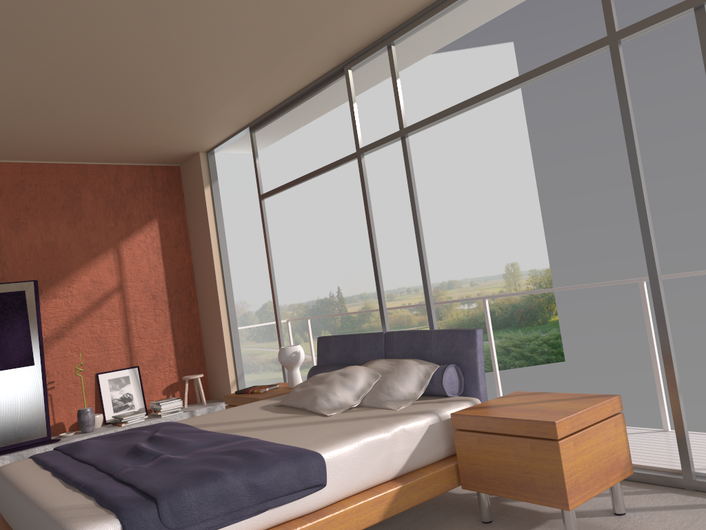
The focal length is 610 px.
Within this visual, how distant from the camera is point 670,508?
2953 millimetres

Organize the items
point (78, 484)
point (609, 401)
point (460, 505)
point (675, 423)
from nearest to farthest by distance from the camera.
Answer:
point (78, 484)
point (609, 401)
point (675, 423)
point (460, 505)

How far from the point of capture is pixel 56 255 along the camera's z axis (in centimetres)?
654

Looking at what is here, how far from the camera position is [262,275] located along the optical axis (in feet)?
78.7

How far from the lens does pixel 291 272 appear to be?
23985 mm

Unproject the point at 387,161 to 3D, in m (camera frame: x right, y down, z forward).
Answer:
(1.35, -4.06, 24.11)

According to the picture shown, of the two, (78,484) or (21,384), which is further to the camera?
(21,384)

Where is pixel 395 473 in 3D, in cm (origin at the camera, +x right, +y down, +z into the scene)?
(21, 103, 301)

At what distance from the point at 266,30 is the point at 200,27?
1.48 ft

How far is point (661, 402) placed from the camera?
13.1 feet

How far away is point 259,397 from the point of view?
4.80 meters

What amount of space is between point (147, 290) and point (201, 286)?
2.04 ft

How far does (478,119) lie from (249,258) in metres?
10.5

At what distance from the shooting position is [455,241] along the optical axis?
940 inches

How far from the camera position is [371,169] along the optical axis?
24103 mm

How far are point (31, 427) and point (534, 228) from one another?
68.5 ft

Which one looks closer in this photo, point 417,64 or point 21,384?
point 21,384

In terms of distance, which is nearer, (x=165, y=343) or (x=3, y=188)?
(x=3, y=188)

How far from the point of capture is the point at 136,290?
7.01 m

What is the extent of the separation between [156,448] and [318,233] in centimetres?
2098

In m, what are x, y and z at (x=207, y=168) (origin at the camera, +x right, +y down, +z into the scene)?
(-1.69, -1.12, 7.12)

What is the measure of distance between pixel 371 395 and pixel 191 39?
2.71 metres

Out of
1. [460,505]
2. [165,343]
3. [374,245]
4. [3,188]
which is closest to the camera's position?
[460,505]
